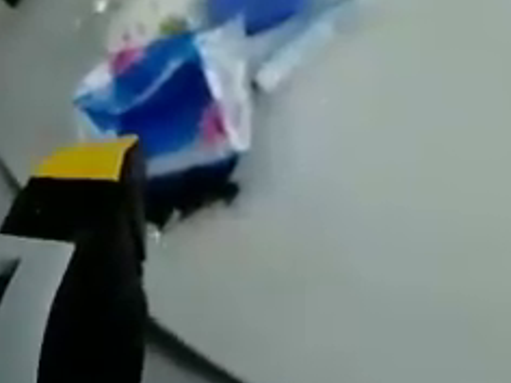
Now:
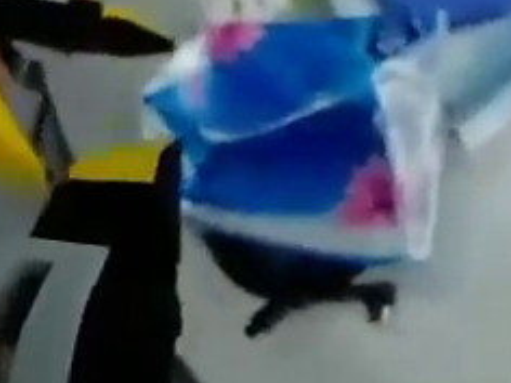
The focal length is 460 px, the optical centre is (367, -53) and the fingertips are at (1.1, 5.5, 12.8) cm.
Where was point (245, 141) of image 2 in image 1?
[135, 107]
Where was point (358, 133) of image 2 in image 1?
[198, 85]
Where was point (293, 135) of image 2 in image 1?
[162, 95]
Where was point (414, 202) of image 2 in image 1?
[231, 114]
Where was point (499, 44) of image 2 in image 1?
[285, 29]
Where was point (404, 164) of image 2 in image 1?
[222, 92]
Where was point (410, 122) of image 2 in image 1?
[223, 69]
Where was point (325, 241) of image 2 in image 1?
[189, 158]
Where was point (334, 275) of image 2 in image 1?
[198, 181]
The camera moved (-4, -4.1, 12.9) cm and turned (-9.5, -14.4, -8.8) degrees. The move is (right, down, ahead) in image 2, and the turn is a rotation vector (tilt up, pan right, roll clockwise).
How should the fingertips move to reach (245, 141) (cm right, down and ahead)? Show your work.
Same point in image 1: (135, 107)
Lens distortion: noticeable, but triangulation still works here
With the camera's turn undone = (135, 107) rotated by (9.5, 14.4, 8.8) degrees = (258, -9)
Shift in y = -9 - 141 = -150 px
Pixels from centre = -9 - (-53) = 44 px
Depth = (focal length · move down - pixels from centre · move ahead) / shift = (460 · (-4.1) - 44 · 12.9) / (-150) = (-1886 - 567.6) / (-150) = -2453.6 / (-150) = 16.4 cm
Right of the camera ≈ -4.8 cm
Down from the camera ≈ 7.6 cm
From the fingertips = (right, down, depth) - fingertips = (-4.8, 7.6, 16.4) - (1.1, 5.5, 12.8) = (-5.9, 2.1, 3.6) cm
Between the fingers? no
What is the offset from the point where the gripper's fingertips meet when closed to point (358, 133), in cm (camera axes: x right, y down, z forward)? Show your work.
Same point in image 1: (198, 85)
Lens distortion: noticeable, but triangulation still works here
With the camera's turn undone = (198, 85) rotated by (9.5, 14.4, 8.8) degrees = (312, -17)
Shift in y = -17 - 133 = -150 px
Pixels from centre = -17 - (-53) = 36 px
Depth = (focal length · move down - pixels from centre · move ahead) / shift = (460 · (-4.1) - 36 · 12.9) / (-150) = (-1886 - 464.4) / (-150) = -2350.4 / (-150) = 15.7 cm
Right of the camera ≈ -0.3 cm
Down from the camera ≈ 6.7 cm
From the fingertips = (right, down, depth) - fingertips = (-0.3, 6.7, 15.7) - (1.1, 5.5, 12.8) = (-1.4, 1.2, 2.9) cm
Between the fingers? no
